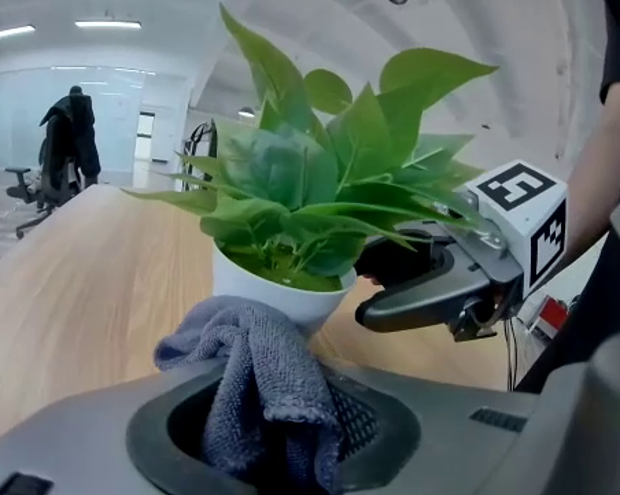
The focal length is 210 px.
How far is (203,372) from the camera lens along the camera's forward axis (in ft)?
0.247

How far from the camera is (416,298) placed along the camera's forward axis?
0.135 meters

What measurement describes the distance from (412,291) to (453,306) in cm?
3.4

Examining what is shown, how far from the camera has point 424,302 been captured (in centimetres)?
13.2

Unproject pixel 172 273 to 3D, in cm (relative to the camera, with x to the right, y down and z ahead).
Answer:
(-17.8, 3.3, 23.0)

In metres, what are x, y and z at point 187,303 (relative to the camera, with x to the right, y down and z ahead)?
(-0.133, 0.062, 0.196)

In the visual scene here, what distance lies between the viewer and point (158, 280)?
0.680ft

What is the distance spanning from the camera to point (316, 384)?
0.255 ft

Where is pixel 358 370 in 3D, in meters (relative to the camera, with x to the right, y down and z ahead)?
(0.026, 0.061, 0.095)

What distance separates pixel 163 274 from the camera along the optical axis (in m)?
0.220

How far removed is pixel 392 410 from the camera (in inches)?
2.53

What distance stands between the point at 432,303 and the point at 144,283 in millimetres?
283

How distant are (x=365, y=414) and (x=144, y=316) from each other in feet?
0.668

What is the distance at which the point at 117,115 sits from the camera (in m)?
2.679

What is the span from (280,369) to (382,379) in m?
0.047

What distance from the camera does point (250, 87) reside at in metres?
4.885
